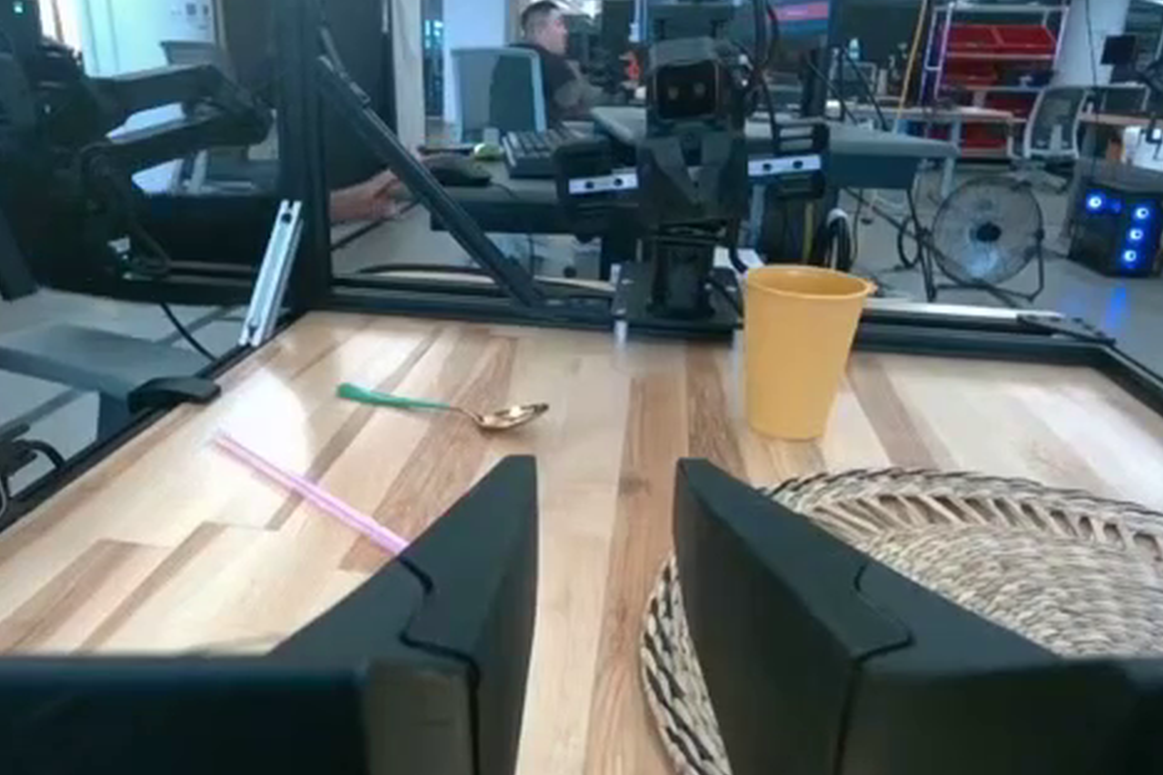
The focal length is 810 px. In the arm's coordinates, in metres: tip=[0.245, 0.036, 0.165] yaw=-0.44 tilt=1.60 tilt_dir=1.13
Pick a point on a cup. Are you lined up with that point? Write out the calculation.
Cup: at (803, 299)
Going straight down, the gripper lands: below the picture
Gap right in the picture ~ 0.162 m
Gap up in the picture ~ 0.395 m
Picture right, in the arm's axes = (cos(yaw), sin(yaw)) = (cos(-0.44), sin(-0.44)) = (0.905, -0.426)
Picture up, in the arm's axes = (-sin(yaw), cos(yaw)) = (0.426, 0.905)
Move = gap right * picture right + gap up * picture up = 0.162 * (0.905, -0.426) + 0.395 * (0.426, 0.905) = (0.315, 0.288) m
Target = tip + move = (0.245, 0.036) + (0.315, 0.288) = (0.560, 0.324) m
Length of the move = sqrt(0.315**2 + 0.288**2) = 0.427 m
Lined up (within 0.02 m)? 0.427 >= 0.02, so no
